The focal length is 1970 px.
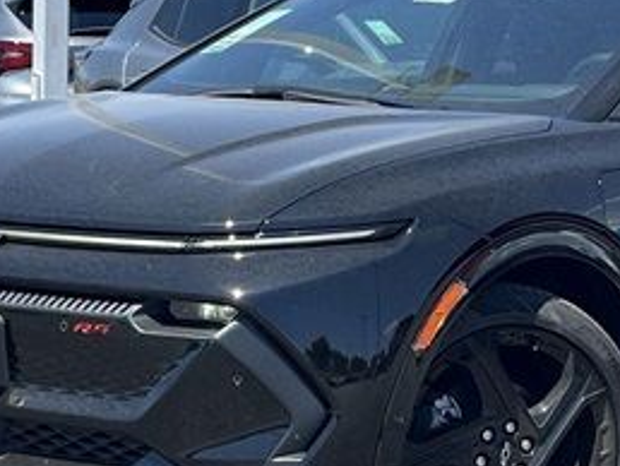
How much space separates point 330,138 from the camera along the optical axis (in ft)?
15.6

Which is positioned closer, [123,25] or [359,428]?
[359,428]

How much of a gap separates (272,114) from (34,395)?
3.53ft

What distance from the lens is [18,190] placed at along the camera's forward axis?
4601 millimetres

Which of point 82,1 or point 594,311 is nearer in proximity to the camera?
point 594,311

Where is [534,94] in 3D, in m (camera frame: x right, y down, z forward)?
(0.59, -0.37, 5.20)

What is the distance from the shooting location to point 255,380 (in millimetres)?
4244

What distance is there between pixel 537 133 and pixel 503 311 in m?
0.55

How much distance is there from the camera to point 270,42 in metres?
5.96

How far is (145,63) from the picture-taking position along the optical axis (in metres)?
12.7

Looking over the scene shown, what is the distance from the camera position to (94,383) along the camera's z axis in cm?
433

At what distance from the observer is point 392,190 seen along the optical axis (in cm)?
448

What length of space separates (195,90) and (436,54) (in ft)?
2.35

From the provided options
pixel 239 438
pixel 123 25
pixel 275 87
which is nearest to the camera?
pixel 239 438

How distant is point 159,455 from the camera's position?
4.30 meters

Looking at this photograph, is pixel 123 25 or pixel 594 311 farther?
pixel 123 25

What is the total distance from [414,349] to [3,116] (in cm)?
153

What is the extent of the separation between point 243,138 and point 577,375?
38.9 inches

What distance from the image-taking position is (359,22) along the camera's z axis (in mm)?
5854

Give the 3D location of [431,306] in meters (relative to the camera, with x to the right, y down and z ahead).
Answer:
(0.27, 0.16, 4.40)

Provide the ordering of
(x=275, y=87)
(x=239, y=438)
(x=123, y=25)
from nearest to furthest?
(x=239, y=438), (x=275, y=87), (x=123, y=25)

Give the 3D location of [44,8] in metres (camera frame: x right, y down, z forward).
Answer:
(-1.33, -1.13, 10.11)

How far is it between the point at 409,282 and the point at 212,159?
0.57 metres
